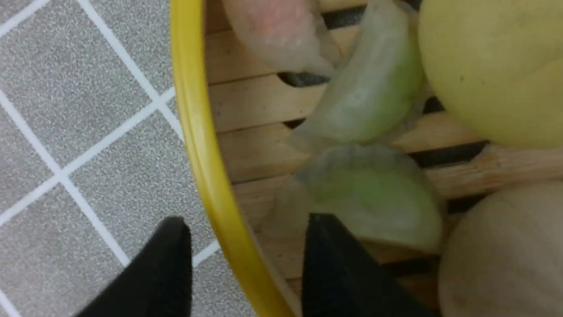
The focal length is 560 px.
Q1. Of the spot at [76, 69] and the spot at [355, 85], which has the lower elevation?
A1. It's the spot at [76, 69].

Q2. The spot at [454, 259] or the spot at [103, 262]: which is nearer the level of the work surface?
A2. It's the spot at [103, 262].

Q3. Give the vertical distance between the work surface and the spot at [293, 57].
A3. It's 4 centimetres up.

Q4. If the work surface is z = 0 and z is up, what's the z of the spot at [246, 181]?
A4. It's 2 centimetres up.

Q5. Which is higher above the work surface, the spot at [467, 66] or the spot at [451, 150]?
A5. The spot at [467, 66] is higher.

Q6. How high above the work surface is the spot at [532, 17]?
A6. Its height is 6 centimetres.

